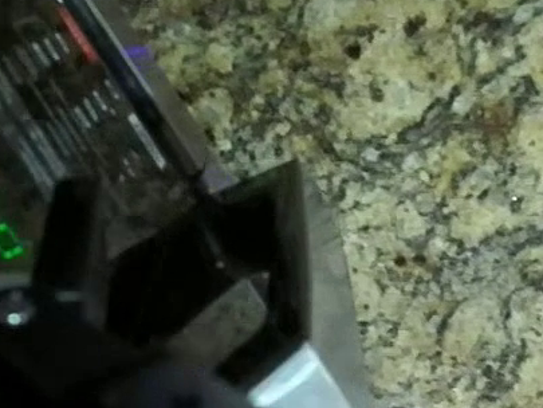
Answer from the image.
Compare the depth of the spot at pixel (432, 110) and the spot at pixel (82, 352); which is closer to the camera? The spot at pixel (82, 352)
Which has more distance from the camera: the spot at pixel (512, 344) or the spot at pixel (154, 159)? The spot at pixel (512, 344)
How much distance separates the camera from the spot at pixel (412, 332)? 17.3 in
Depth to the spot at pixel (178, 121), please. 14.1 in
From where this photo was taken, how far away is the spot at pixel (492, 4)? 15.7 in
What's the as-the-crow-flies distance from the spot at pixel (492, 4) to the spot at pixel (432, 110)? 1.9 in
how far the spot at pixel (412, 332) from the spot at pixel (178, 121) 5.9 in
